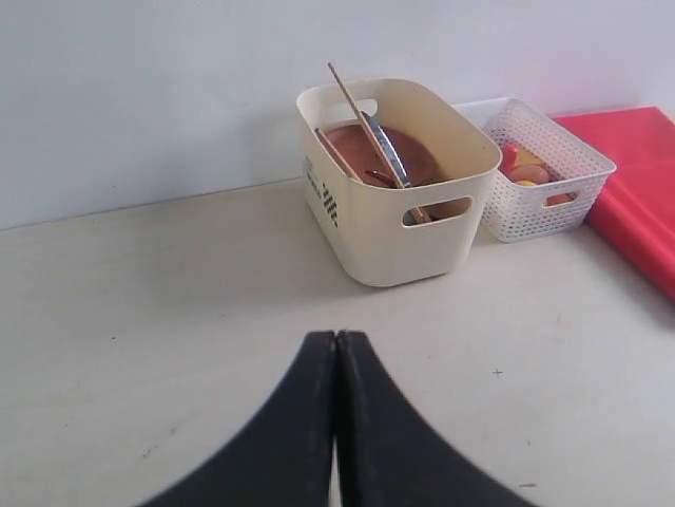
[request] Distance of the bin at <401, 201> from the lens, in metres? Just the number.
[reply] 0.480
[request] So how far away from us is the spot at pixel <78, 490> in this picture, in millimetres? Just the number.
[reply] 404
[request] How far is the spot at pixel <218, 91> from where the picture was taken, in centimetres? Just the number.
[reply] 62.0
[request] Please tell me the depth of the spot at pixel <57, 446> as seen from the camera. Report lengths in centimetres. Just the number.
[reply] 43.3
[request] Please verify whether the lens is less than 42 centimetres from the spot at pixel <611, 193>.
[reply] Nope.
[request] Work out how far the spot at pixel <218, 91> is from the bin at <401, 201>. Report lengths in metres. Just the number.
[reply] 0.281
